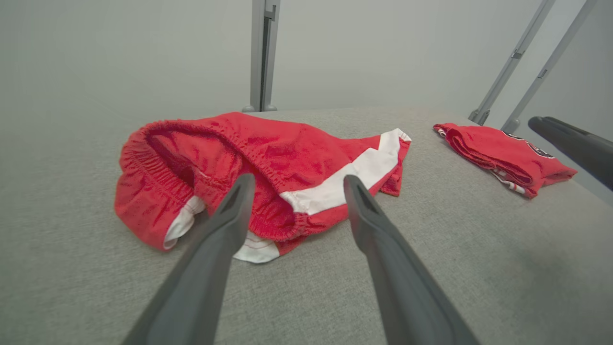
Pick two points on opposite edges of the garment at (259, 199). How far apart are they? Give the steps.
Real size ≈ 13.1 cm
Edges: (253, 262), (268, 120)
Apparent size = √((268 - 253)² + (262 - 120)²) = 143 px
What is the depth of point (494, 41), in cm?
84.6
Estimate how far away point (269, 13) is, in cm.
56.8
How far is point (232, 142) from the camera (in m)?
0.18
